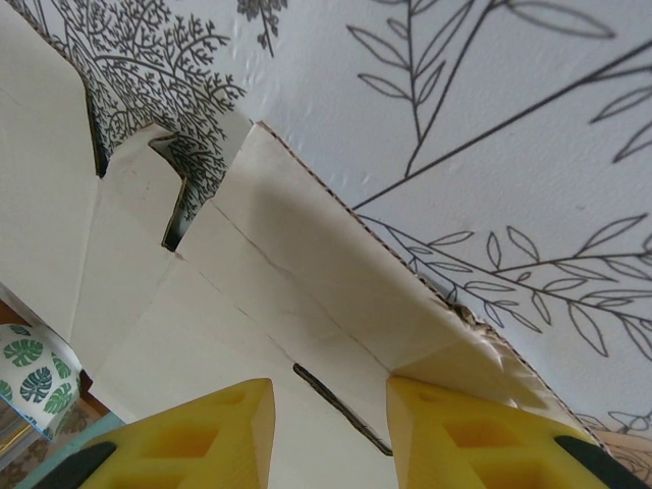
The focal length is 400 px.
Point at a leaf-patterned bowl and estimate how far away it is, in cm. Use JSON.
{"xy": [39, 366], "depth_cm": 31.0}
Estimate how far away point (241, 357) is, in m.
0.130
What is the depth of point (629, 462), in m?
0.067
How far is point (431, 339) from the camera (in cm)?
7.5
